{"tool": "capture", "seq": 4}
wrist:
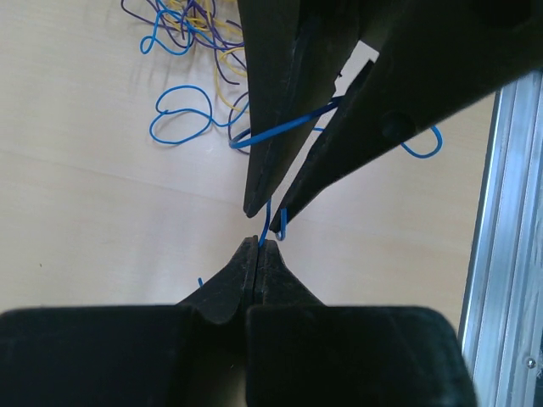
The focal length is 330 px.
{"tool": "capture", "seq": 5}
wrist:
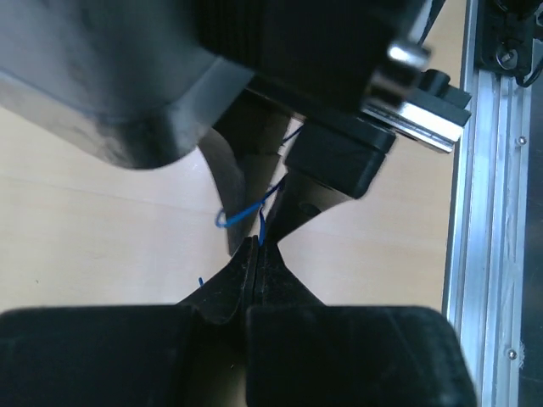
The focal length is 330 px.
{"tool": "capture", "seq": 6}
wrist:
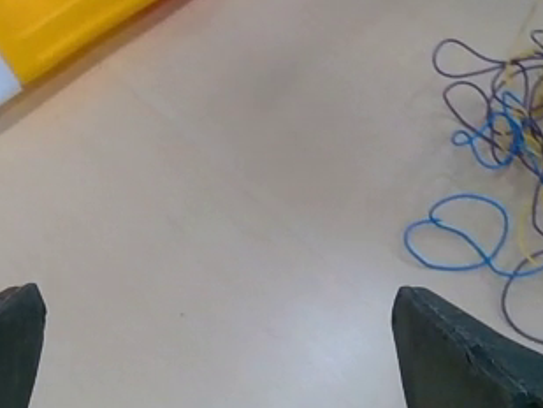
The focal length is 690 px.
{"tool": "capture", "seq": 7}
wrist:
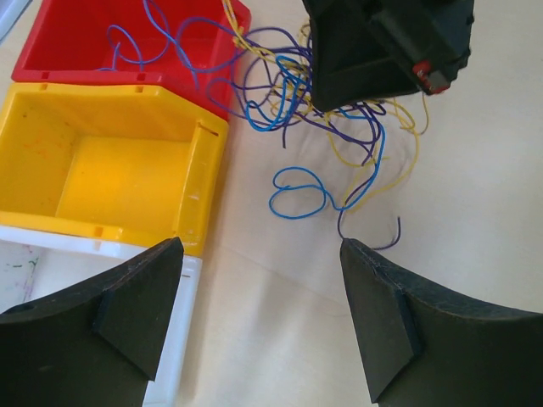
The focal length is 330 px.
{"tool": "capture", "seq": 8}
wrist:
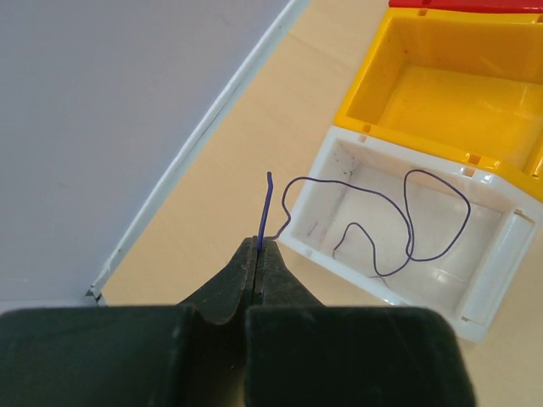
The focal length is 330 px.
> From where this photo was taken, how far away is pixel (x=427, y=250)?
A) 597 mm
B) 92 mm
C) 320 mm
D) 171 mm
C)
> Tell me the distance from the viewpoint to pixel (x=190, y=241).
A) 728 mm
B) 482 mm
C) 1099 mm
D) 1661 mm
B)
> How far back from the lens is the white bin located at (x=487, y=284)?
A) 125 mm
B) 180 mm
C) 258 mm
C)
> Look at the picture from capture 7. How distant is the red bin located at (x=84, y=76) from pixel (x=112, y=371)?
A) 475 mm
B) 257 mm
B)
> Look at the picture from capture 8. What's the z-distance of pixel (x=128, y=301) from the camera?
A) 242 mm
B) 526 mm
B)
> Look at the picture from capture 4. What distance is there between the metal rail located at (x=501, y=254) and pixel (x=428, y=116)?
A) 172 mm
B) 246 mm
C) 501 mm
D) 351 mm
D)
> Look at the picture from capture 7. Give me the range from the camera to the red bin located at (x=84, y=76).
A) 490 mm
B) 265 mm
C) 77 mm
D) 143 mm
B)
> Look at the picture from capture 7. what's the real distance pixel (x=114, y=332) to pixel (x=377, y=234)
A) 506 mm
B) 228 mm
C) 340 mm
B)
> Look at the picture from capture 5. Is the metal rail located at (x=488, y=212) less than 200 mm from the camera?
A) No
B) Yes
A)
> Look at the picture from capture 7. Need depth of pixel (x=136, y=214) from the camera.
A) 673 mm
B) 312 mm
B)
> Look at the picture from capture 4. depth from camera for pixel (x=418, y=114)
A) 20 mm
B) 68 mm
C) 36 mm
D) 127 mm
B)
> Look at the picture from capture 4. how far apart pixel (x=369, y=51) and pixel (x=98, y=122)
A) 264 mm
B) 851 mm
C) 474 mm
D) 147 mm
A)
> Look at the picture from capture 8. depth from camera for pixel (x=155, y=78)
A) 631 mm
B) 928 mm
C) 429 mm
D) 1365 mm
C)
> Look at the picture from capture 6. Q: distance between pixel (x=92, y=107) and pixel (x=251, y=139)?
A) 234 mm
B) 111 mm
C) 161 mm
B)
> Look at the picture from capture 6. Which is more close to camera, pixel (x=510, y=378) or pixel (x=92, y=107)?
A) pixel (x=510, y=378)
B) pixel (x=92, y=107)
A)
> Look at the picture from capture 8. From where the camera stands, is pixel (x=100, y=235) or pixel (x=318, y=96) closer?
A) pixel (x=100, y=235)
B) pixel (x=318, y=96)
B)
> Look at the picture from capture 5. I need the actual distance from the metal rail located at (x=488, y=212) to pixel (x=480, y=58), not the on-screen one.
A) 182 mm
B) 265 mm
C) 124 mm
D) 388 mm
A)
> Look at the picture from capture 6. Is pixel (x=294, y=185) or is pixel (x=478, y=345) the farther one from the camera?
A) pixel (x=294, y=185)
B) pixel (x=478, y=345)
A)
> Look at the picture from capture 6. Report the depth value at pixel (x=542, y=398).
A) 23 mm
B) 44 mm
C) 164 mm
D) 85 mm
D)
